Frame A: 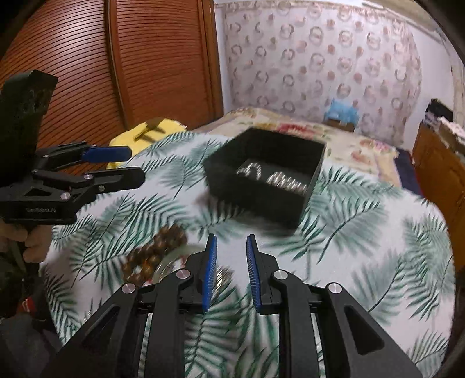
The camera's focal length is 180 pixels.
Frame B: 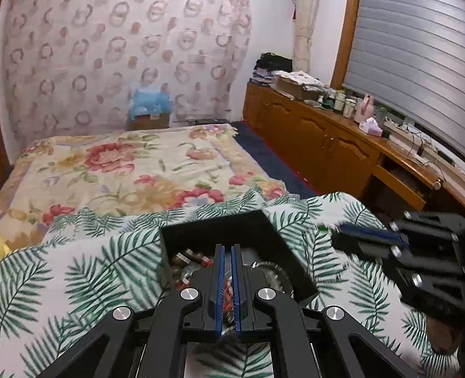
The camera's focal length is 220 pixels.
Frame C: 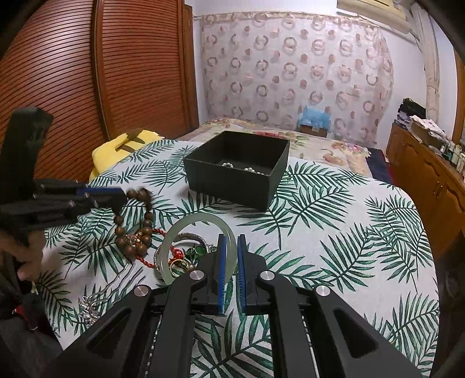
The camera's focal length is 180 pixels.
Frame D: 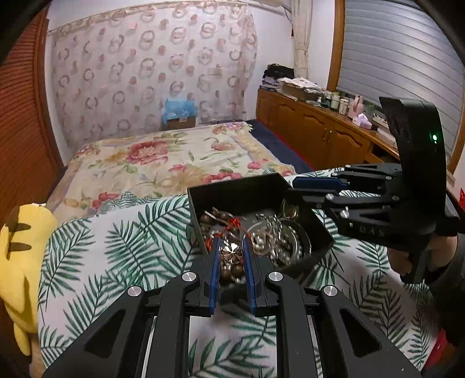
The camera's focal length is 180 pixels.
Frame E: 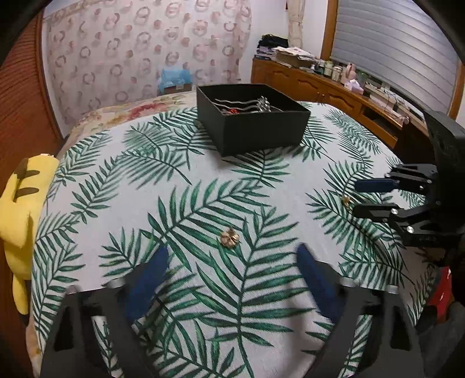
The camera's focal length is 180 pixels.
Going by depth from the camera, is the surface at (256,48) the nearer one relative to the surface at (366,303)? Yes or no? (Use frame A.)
No
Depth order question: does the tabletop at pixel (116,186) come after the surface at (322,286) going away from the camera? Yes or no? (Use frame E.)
Yes
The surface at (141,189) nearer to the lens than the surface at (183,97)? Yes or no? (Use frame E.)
Yes
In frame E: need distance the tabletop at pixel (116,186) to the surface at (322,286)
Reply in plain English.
My estimate is 21.3 cm.
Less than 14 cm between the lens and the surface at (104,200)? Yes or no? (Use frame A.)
No
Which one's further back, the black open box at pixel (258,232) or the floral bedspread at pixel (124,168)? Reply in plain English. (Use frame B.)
It's the floral bedspread.
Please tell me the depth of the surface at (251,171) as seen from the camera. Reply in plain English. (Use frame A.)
Looks like 27.9 cm.
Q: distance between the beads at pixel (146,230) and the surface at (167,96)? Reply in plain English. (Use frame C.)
~119.0 cm
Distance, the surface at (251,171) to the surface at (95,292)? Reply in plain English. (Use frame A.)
That's roughly 28.1 cm.
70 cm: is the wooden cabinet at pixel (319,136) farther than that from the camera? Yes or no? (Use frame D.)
Yes
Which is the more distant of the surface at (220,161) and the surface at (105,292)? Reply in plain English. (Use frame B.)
Probably the surface at (220,161).
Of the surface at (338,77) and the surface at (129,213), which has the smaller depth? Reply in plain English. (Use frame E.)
The surface at (129,213), I think.
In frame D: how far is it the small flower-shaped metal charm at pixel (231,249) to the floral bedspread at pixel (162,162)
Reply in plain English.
roughly 81.4 cm
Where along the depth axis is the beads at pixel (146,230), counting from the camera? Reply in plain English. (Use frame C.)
20.1 cm.
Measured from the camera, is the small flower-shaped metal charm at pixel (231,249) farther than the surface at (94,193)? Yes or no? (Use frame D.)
No
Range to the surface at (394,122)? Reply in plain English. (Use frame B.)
It's 130.1 cm away.
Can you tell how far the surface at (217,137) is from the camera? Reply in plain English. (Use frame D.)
It's roughly 115.7 cm from the lens.
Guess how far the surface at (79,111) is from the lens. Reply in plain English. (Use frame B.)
147.2 cm from the camera.
